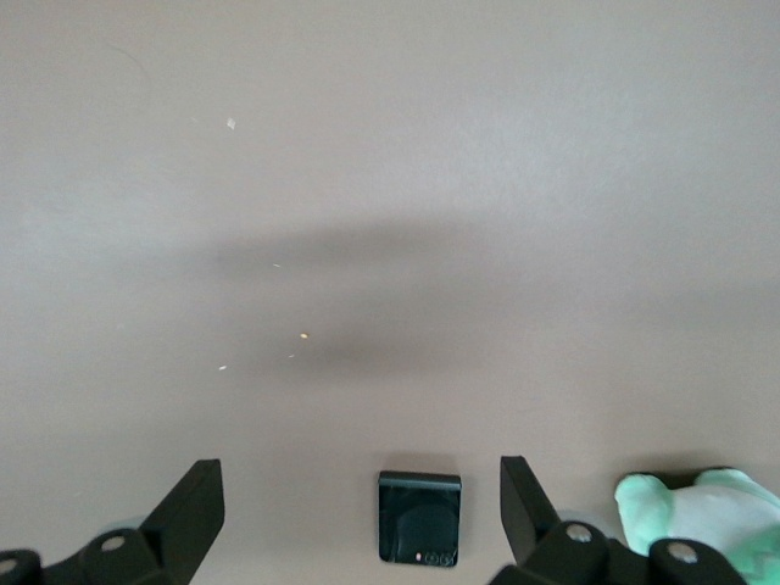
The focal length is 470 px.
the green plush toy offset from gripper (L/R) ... right: 0.225m
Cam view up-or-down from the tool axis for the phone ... down
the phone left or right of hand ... right
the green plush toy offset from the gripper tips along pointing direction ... 0.149m
